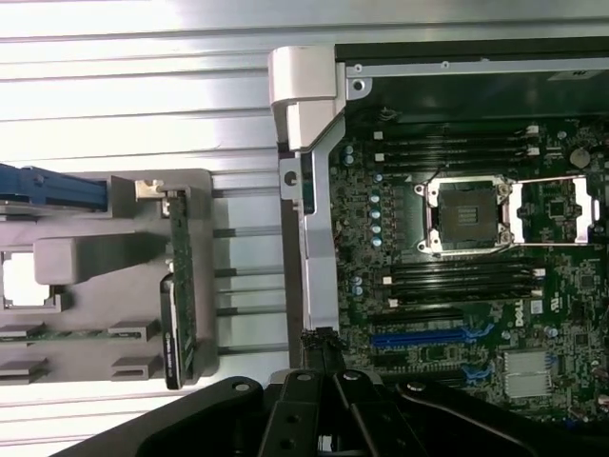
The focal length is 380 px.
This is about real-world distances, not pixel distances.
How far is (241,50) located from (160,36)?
8.1 centimetres

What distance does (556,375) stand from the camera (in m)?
0.371

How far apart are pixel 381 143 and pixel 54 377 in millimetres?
393

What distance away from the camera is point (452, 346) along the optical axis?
0.368 metres

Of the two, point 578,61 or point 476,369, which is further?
point 476,369

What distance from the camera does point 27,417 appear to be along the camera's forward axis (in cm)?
37.8

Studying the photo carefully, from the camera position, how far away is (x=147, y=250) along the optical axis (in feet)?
1.211

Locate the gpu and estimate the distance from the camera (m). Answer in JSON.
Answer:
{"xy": [178, 286], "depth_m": 0.300}

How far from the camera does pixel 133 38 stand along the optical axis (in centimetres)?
36.7

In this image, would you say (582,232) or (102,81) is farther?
(102,81)

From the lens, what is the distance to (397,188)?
358mm

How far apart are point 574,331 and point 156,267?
42.2 cm

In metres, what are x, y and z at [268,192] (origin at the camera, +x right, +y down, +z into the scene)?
(-0.035, -0.040, 0.375)

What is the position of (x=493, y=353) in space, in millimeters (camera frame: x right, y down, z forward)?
(188, 120, 369)

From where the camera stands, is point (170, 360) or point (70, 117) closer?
point (170, 360)

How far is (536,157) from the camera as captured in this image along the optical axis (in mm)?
356

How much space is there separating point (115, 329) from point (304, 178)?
0.814 feet

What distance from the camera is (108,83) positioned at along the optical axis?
36.8 cm
